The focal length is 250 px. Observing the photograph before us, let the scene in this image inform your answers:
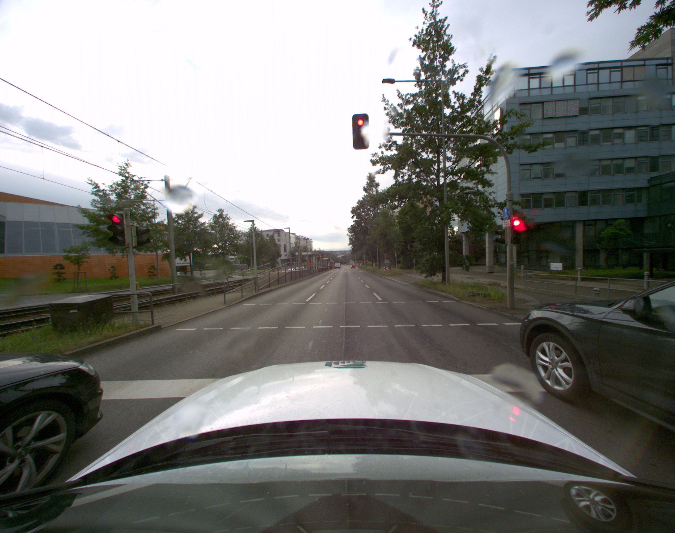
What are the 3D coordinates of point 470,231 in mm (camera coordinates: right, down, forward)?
(7626, -1974, 14957)

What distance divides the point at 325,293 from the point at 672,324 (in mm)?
12588

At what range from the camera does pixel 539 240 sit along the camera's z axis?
109 ft

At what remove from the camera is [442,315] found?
7.53 metres

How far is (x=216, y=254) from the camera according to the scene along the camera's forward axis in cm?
5256

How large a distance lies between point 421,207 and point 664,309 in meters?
13.8

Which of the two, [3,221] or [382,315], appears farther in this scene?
[3,221]

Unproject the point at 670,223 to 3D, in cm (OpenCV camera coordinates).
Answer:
(3463, -436, 2659)

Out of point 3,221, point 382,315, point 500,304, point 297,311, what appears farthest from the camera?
point 3,221

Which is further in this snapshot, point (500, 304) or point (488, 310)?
point (500, 304)

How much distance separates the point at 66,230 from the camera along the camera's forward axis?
4540 cm

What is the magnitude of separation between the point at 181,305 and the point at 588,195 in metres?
40.4

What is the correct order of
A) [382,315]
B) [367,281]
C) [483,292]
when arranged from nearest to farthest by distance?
[382,315], [483,292], [367,281]

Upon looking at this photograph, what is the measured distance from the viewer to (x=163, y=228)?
103ft

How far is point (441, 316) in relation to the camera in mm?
7506

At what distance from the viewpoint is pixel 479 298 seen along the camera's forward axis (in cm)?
1072

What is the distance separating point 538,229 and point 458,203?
28.7 metres

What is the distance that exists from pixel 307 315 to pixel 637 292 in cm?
698

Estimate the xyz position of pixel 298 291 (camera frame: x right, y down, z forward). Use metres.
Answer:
(-2.69, 1.60, 15.36)

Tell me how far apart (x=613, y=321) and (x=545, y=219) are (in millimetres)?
34559

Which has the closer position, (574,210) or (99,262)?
(574,210)

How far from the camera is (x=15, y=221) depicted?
34145 mm

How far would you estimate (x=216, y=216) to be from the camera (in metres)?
53.0
